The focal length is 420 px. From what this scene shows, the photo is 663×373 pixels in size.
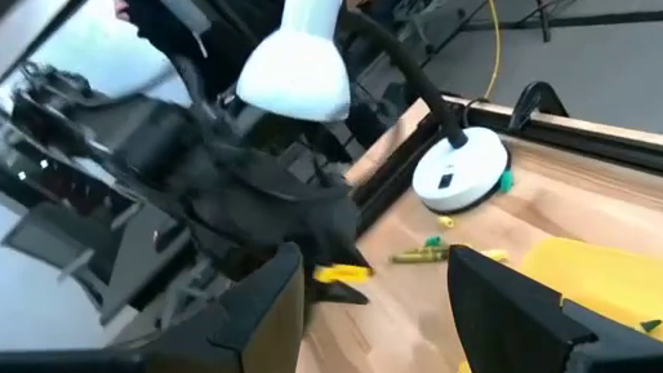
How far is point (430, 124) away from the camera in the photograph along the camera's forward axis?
0.648m

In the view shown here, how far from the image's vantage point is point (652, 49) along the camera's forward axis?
1.615 metres

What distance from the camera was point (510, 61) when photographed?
2.257 meters

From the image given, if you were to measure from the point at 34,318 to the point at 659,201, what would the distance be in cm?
369.0

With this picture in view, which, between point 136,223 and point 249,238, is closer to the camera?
point 249,238

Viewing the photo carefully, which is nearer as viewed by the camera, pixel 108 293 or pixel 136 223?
pixel 108 293

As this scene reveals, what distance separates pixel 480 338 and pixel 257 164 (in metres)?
0.242

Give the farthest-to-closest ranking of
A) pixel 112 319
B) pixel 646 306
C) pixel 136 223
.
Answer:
1. pixel 136 223
2. pixel 112 319
3. pixel 646 306

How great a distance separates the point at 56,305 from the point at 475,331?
12.163 ft

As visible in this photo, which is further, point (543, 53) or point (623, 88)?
point (543, 53)

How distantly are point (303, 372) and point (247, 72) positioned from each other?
35.2cm

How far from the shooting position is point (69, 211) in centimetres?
272.8

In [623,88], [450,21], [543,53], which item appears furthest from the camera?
[450,21]

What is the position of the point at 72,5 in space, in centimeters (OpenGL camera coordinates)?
(-168.3, 117.6, -275.6)

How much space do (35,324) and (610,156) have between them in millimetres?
3668

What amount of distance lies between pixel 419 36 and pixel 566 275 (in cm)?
309.6

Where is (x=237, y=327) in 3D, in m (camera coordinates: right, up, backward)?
(-0.014, -0.021, -0.063)

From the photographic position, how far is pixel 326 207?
0.343 m

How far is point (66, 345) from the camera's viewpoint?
311.0cm

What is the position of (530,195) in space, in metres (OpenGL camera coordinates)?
(0.217, -0.010, -0.446)

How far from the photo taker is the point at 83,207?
312.7 centimetres

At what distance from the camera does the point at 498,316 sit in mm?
77

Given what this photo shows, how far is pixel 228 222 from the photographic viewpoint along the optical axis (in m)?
0.294
